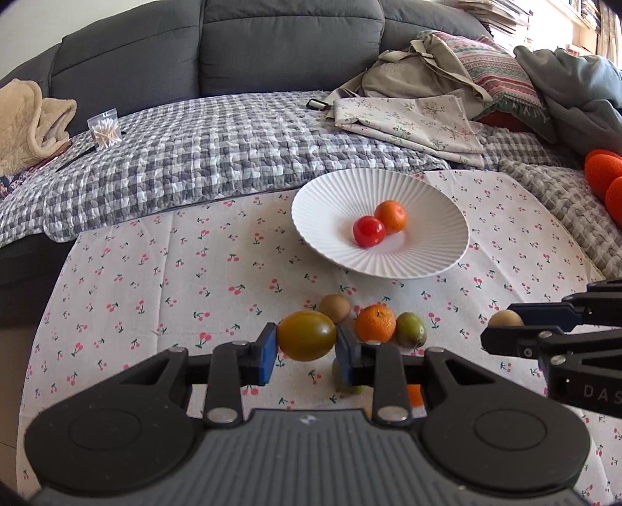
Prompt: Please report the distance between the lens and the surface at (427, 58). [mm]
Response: 610 mm

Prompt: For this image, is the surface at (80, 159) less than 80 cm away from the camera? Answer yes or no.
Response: Yes

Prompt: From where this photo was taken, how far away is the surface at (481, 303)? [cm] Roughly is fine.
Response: 28 cm

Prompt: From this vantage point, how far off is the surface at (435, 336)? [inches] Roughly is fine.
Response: 10 in

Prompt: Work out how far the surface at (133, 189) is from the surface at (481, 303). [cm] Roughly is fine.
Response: 51 cm

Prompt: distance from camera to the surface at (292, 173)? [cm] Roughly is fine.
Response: 43 cm

